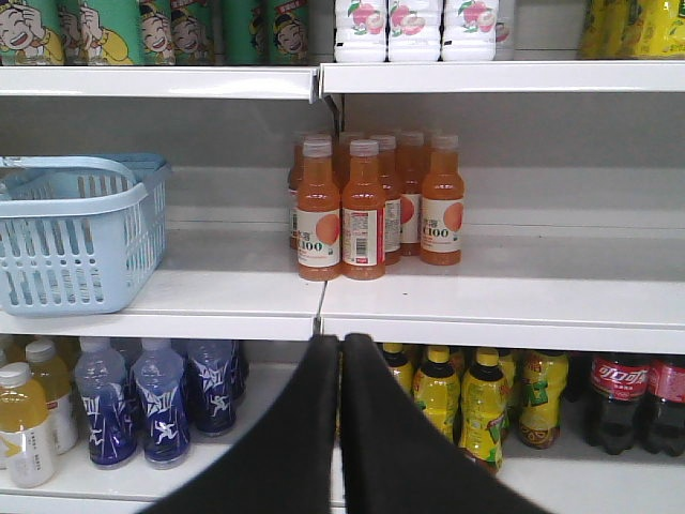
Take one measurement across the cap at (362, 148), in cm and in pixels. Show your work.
True size ≈ 3.8 cm
Opposite edges: (350, 148), (378, 148)
Size in pixels = 378 − 350 = 28 px
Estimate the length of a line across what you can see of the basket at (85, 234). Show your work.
True size ≈ 19.3 cm
Opposite edges: (85, 156), (85, 313)
Size in pixels = 313 − 156 = 157 px
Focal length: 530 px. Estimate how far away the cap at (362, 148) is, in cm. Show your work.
Distance from the camera = focal length × true size / size in pixels = 530 × 3.8 / 28 = 71.9 cm
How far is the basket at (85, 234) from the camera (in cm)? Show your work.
Distance from the camera = focal length × true size / size in pixels = 530 × 19.3 / 157 = 65.2 cm
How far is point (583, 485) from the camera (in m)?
0.786
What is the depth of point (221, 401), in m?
0.885
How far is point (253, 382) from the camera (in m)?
1.032
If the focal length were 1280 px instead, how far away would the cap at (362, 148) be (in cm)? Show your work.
Distance from the camera = focal length × true size / size in pixels = 1280 × 3.8 / 28 = 173.7 cm
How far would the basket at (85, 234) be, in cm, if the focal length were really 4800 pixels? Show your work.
Distance from the camera = focal length × true size / size in pixels = 4800 × 19.3 / 157 = 590.1 cm
